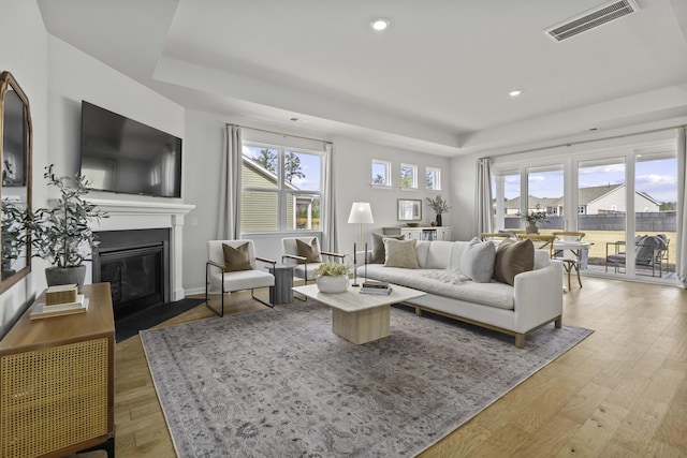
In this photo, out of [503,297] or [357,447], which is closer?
[357,447]

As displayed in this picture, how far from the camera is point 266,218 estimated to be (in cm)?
537

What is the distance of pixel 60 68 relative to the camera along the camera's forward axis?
2.82 m

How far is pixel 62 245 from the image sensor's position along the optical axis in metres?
1.98

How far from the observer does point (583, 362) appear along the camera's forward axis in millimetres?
2480

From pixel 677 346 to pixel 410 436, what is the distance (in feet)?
8.85

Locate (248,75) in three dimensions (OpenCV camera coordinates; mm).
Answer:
(-1183, -1912, 4113)

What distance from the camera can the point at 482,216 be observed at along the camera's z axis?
287 inches

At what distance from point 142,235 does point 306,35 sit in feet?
9.13

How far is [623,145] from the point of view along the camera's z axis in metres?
5.60

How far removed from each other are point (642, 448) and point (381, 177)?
5703 millimetres

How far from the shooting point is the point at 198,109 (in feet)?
14.9

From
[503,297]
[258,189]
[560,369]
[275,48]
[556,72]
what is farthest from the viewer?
[258,189]

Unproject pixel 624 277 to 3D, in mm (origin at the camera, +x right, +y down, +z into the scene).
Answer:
(4834, 832, 5688)

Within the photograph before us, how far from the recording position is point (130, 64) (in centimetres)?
320

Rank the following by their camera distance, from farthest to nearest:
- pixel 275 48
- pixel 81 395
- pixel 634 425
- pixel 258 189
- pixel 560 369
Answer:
pixel 258 189 > pixel 275 48 > pixel 560 369 > pixel 634 425 > pixel 81 395

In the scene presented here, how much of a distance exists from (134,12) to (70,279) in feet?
6.34

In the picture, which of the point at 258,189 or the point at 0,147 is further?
the point at 258,189

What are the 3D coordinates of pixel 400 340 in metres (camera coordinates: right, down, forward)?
(0.50, 0.98, 2.89)

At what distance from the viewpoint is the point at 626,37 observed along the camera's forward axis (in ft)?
10.6

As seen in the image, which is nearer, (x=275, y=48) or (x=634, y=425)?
(x=634, y=425)

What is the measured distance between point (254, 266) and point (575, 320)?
3780 millimetres

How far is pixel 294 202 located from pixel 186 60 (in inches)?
102
